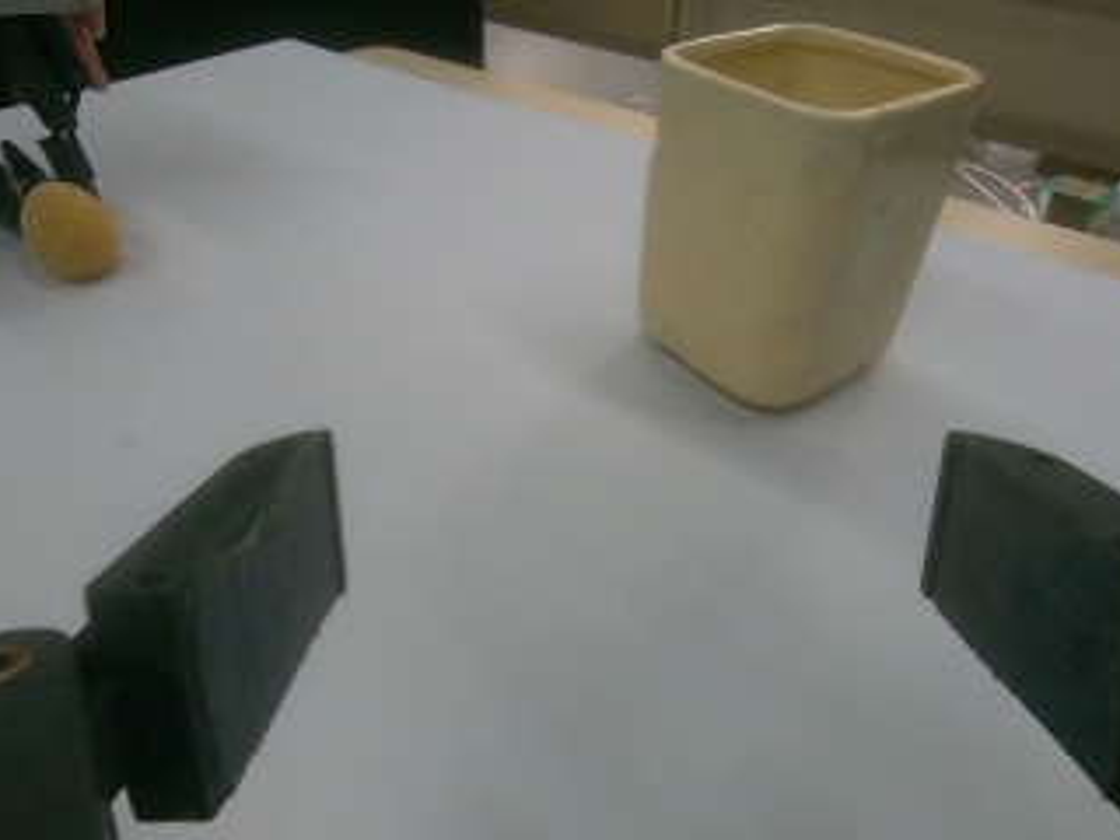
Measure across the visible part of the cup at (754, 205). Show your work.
Real size ≈ 9.6 cm
Edge pixels: (648, 176), (921, 251)
Size in pixels = √((921 − 648)² + (251 − 176)²) = 283 px
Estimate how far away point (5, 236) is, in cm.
37.1
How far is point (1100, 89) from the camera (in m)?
1.265
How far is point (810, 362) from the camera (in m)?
0.262
